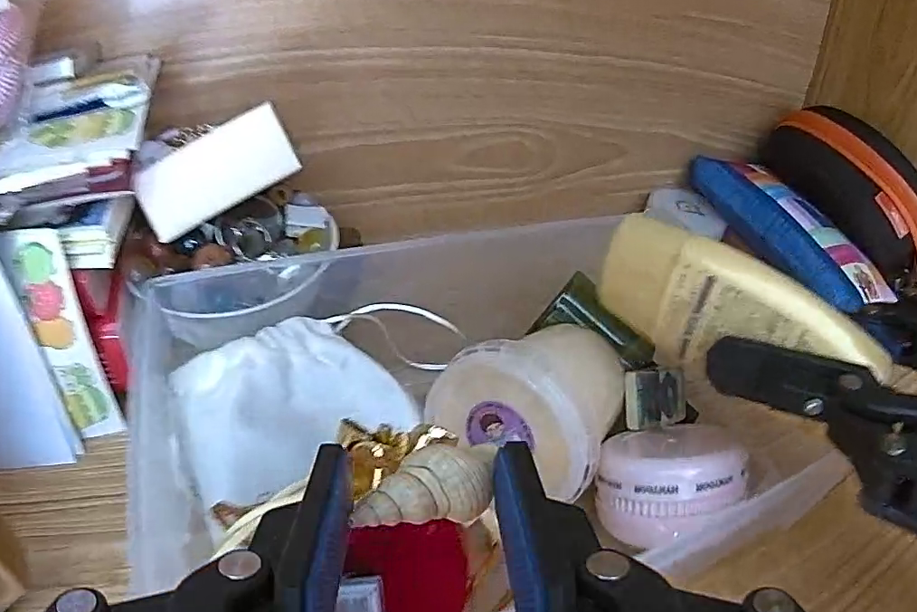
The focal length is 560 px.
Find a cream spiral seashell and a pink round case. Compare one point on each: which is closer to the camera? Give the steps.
Cream spiral seashell: at (427, 481), depth ≈ 11.9 cm
Pink round case: at (671, 476), depth ≈ 16.9 cm
Compare the depths: 11.9 < 16.9
Closer to the camera: cream spiral seashell
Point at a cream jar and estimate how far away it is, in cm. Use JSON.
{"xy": [526, 395], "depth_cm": 18.1}
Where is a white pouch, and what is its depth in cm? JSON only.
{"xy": [282, 395], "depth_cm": 19.8}
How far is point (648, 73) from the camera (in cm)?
33.3
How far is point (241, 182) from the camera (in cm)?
22.6
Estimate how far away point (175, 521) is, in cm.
15.2
